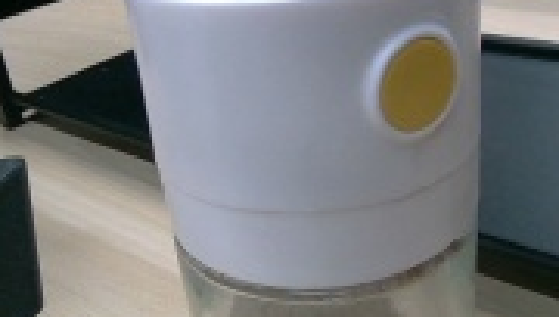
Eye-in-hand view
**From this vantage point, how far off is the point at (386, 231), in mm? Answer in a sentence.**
Seen from the camera, the point at (386, 231) lies at a depth of 109 millimetres.

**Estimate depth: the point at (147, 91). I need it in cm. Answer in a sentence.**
In camera coordinates, the point at (147, 91) has a depth of 11.3 centimetres.

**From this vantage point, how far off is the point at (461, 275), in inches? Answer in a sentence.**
In this image, the depth of the point at (461, 275) is roughly 5.0 inches.

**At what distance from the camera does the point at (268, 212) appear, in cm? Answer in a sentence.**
Relative to the camera, the point at (268, 212) sits at a depth of 10.7 centimetres.

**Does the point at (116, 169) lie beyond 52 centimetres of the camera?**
Nope.

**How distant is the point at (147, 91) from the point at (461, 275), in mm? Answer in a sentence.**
The distance separating the point at (461, 275) and the point at (147, 91) is roughly 66 millimetres.

